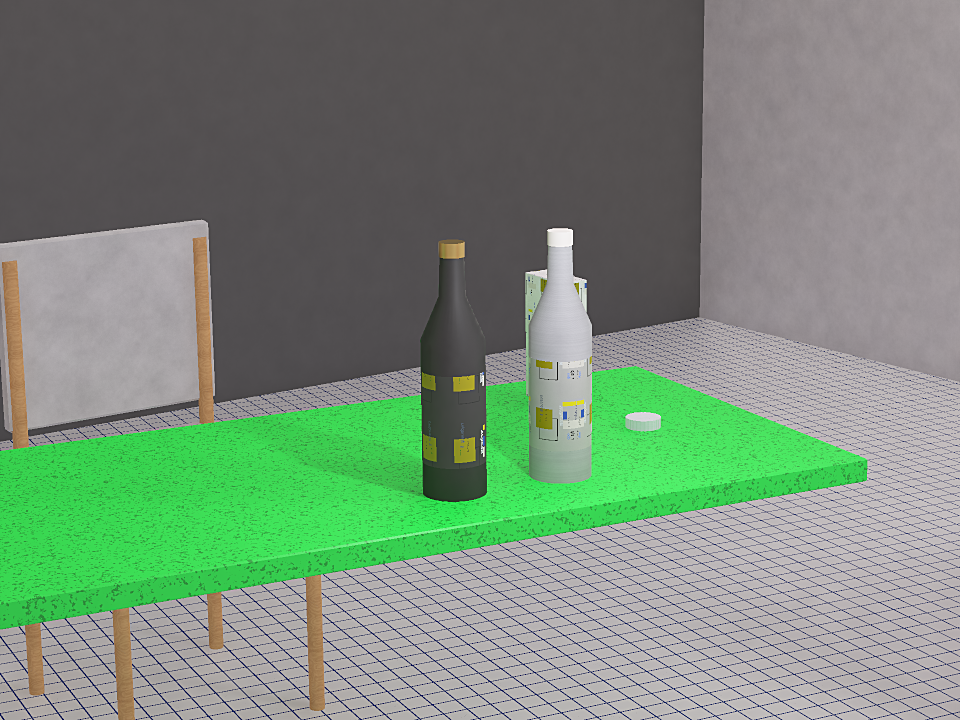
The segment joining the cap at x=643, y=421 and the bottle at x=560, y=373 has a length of 0.29m.
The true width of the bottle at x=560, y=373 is 0.07m.
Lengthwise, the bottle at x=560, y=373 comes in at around 0.31m.
